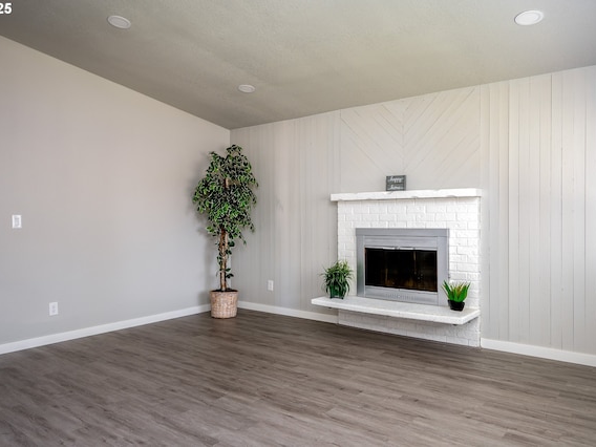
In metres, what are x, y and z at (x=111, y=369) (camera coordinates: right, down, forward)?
(-1.41, 1.11, 3.22)

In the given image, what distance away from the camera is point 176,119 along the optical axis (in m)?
5.14

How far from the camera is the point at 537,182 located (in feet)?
11.4

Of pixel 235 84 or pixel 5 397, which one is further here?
pixel 235 84

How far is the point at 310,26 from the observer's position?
3127 mm

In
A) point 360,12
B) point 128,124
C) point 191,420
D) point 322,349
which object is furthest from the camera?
point 128,124

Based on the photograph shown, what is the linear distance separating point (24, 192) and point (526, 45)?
4.29 metres

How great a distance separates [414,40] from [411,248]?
1893 millimetres

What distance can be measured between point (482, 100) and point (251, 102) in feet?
7.78

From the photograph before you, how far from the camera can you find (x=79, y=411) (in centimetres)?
249

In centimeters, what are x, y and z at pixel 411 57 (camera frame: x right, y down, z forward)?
(91, -133, 339)

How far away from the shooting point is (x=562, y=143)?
11.0 feet

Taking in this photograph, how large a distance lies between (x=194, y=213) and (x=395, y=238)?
100 inches

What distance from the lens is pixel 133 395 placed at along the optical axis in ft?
9.00

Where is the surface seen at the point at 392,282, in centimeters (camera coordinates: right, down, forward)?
(95, 59, 426)

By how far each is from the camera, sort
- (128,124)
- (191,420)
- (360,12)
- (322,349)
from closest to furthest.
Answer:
1. (191,420)
2. (360,12)
3. (322,349)
4. (128,124)

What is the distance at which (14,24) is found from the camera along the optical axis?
11.4 ft

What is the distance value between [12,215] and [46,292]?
76 centimetres

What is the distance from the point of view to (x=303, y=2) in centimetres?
286

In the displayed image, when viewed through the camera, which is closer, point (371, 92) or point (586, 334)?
point (586, 334)

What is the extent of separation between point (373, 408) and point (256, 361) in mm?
1179

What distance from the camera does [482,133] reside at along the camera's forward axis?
3754mm
